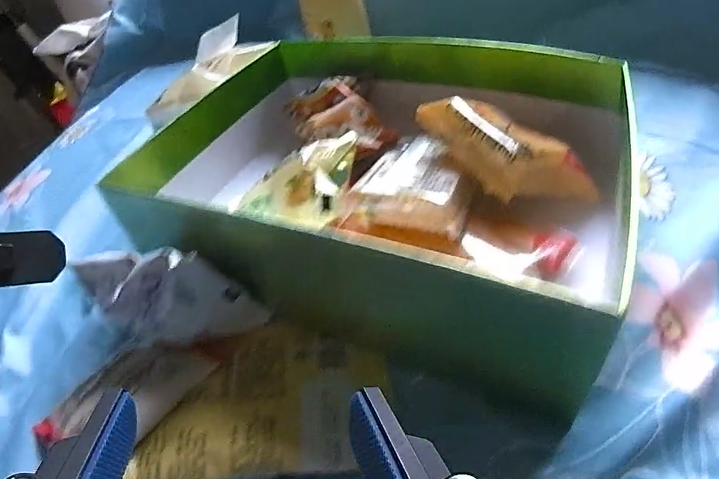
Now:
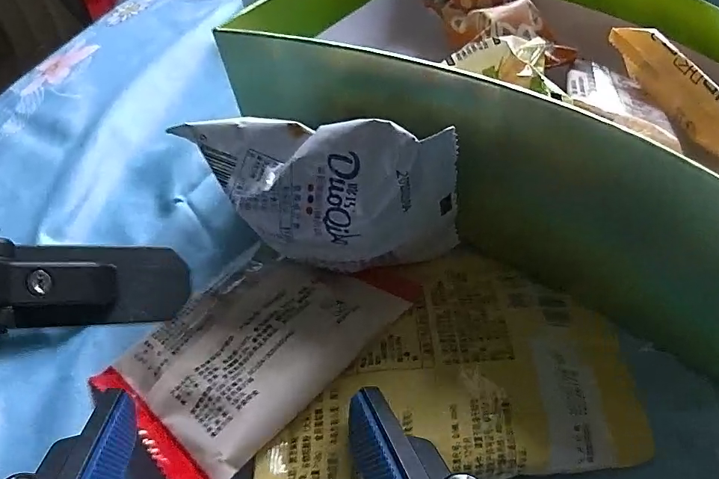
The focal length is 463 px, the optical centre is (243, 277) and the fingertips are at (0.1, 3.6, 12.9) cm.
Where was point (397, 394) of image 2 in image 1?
[201, 422]
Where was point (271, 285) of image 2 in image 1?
[135, 358]
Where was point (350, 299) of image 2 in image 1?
[179, 363]
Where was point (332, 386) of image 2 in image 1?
[164, 418]
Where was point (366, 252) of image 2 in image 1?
[199, 331]
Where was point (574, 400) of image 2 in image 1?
[329, 423]
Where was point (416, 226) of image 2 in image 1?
[235, 311]
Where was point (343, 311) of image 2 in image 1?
[173, 371]
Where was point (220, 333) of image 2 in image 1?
[102, 390]
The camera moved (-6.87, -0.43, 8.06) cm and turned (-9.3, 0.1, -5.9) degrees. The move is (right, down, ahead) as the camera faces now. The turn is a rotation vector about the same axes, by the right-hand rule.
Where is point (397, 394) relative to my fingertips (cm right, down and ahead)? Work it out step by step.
Match in image 1: (201, 422)
Lens distortion: small
Without the rotation = (201, 422) rotated by (9.3, -0.1, 5.9) degrees = (191, 338)
Shift in x = 191 - 397 = -206 px
Pixels from centre = 191 - 243 = -52 px
Depth = (focal length × move right - pixels from centre × move ahead) / shift = (463 × (-6.87) - (-52) × 8.06) / (-206) = (-3180.81 - (-419.12)) / (-206) = -2761.69 / (-206) = 13.4 cm
Right of the camera ≈ 4.8 cm
Down from the camera ≈ 3.6 cm
Offset = (right, down, depth) - fingertips = (4.8, 3.6, 13.4) - (0.1, 3.6, 12.9) = (4.7, 0.0, 0.5) cm
Between the fingers? maybe
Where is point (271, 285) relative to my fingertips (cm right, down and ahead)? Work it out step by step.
Match in image 1: (135, 358)
Lens distortion: small
Without the rotation = (135, 358) rotated by (9.3, -0.1, 5.9) degrees = (132, 271)
Shift in x = 132 - 271 = -139 px
Pixels from centre = 132 - 243 = -111 px
Depth = (focal length × move right - pixels from centre × move ahead) / shift = (463 × (-6.87) - (-111) × 8.06) / (-139) = (-3180.81 - (-894.66)) / (-139) = -2286.15 / (-139) = 16.4 cm
Right of the camera = (x - centre x) × depth / focal length = (271 - 243) × 16.4 / 463 = 1.0 cm
Down from the camera = (y - centre y) × depth / focal length = (285 - 277) × 16.4 / 463 = 0.3 cm
Offset = (right, down, depth) - fingertips = (1.0, 0.3, 16.4) - (0.1, 3.6, 12.9) = (0.9, -3.3, 3.5) cm
Between the fingers? no
